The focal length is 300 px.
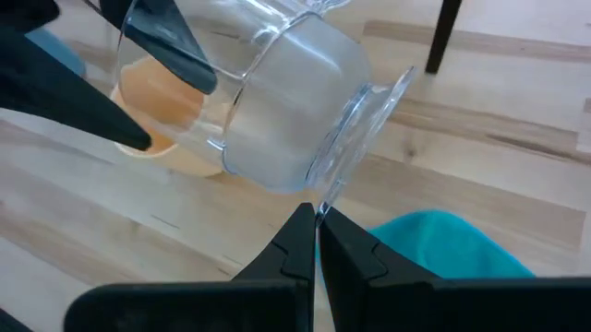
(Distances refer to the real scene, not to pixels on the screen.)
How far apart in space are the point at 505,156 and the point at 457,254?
8.6 cm

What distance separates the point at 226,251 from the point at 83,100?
0.20 m

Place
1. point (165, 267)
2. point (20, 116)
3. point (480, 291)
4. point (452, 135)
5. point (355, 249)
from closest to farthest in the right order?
point (480, 291)
point (355, 249)
point (452, 135)
point (165, 267)
point (20, 116)

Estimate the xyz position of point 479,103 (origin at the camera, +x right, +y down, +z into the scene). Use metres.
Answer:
(0.154, -0.051, 0.247)

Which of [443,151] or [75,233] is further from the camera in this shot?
[75,233]

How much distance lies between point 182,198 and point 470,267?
0.26 meters

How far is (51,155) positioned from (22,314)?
0.17 m

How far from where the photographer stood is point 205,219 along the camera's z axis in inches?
11.28

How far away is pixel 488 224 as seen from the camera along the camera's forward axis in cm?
22.6

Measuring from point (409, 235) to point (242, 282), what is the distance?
21.5 cm

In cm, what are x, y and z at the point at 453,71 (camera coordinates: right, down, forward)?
(13.8, -8.1, 25.9)

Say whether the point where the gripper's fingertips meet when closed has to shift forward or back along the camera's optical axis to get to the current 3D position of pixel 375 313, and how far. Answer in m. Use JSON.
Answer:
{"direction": "back", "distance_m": 0.050}

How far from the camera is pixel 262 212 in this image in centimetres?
27.4

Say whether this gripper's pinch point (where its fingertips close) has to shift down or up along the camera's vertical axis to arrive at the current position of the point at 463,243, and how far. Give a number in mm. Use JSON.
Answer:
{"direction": "down", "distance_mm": 40}

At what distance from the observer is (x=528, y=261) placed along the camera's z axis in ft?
0.70

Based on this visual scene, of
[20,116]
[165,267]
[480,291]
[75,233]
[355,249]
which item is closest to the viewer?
[480,291]

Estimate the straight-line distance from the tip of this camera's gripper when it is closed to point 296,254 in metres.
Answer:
0.04

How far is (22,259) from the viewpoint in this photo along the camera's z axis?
33.2cm

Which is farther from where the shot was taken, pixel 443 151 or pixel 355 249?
pixel 443 151

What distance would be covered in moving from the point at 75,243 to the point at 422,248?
1.127ft

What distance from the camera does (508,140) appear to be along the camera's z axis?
23.5cm

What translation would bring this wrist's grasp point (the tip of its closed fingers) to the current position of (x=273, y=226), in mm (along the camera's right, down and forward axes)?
(-29, 36, 159)

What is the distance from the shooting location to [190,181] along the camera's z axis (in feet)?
0.99

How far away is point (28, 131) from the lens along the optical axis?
0.38m

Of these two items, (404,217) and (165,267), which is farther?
(165,267)

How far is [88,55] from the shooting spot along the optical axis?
0.38m

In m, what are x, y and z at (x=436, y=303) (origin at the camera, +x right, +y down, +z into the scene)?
(0.019, 0.019, 0.040)
